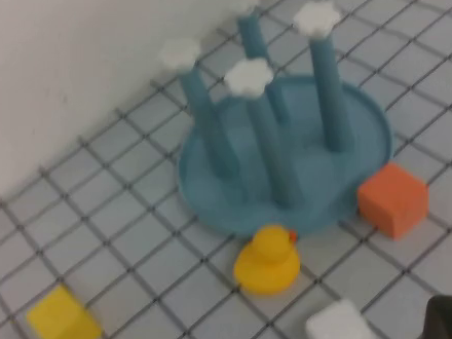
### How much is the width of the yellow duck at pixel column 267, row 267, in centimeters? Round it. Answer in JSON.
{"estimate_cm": 5}

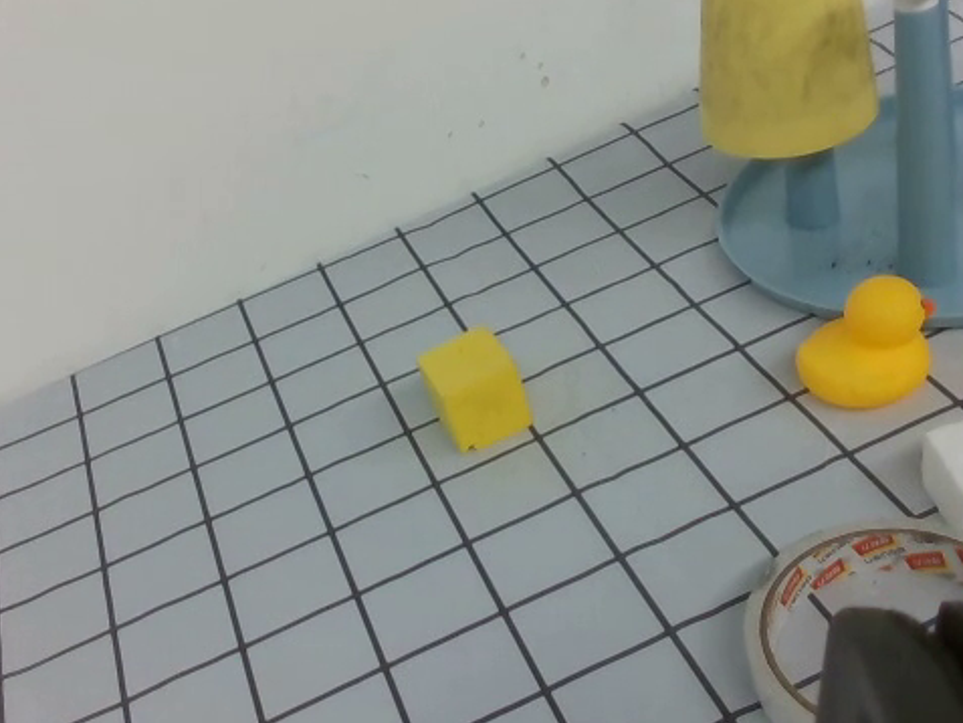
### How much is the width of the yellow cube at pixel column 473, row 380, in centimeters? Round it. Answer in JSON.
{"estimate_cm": 4}

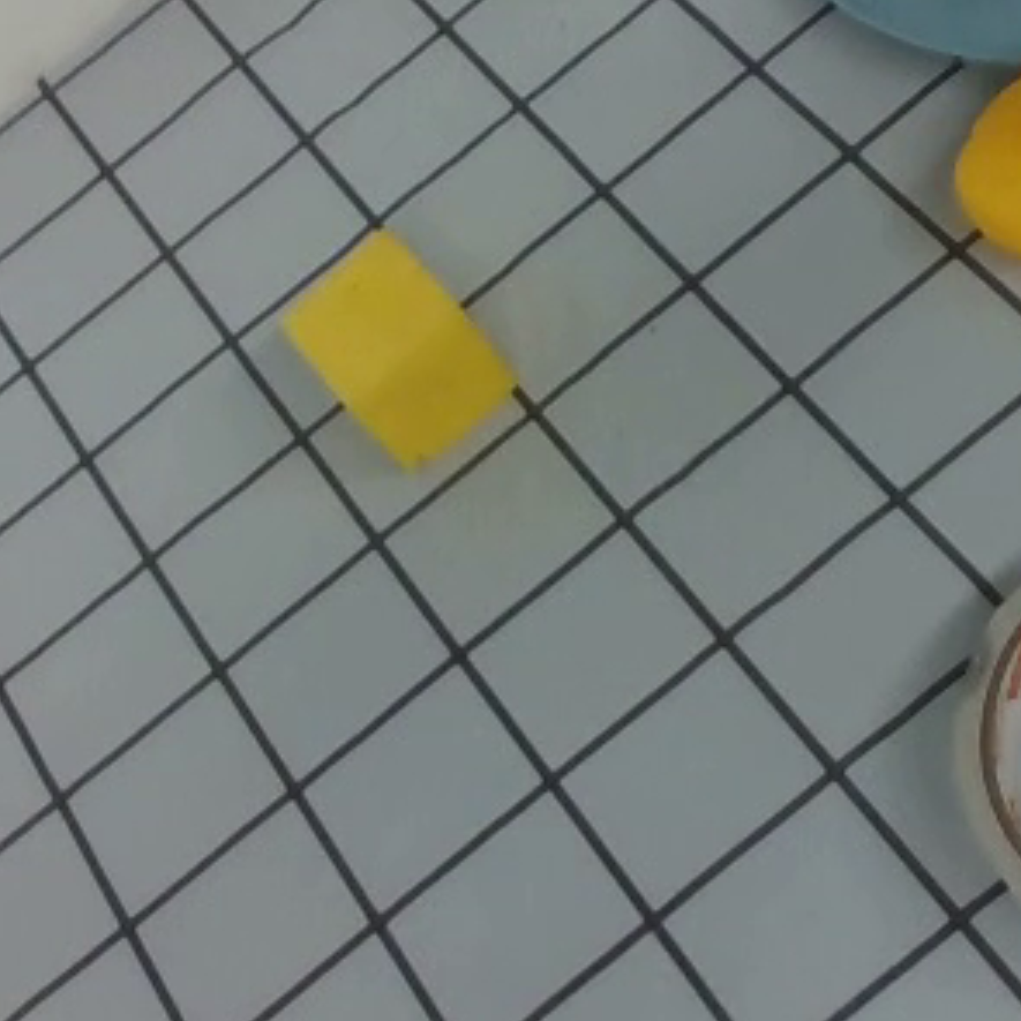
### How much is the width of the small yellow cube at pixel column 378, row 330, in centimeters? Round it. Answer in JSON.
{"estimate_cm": 3}

